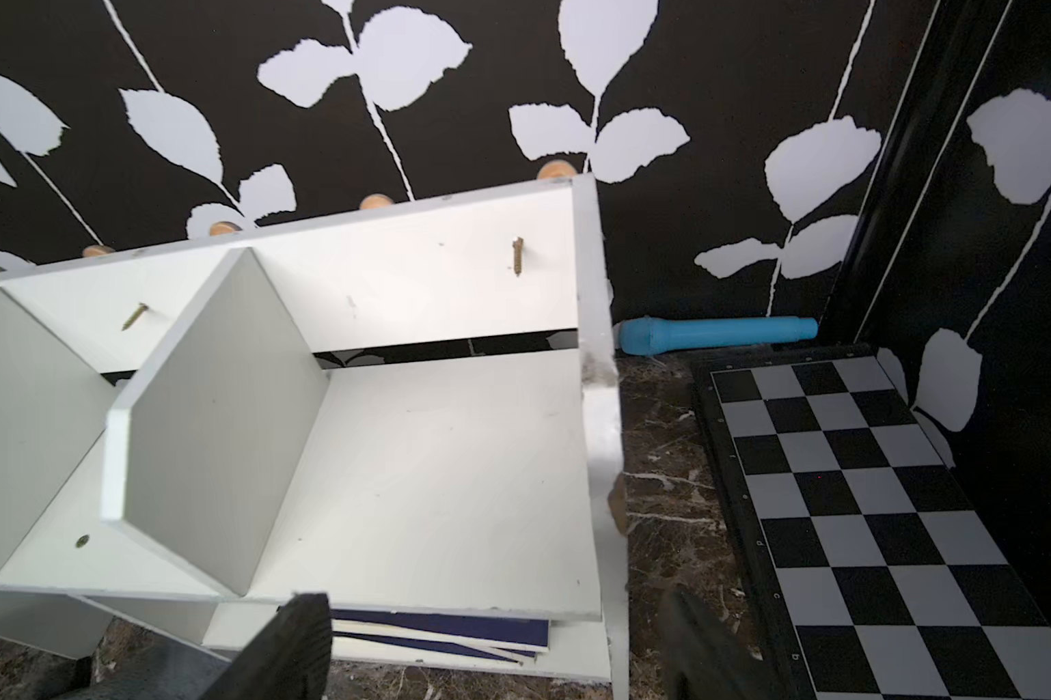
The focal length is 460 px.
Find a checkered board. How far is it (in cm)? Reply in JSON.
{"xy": [911, 633], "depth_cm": 33.0}
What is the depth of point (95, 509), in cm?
29.6
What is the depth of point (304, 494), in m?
0.27
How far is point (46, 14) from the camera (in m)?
0.40
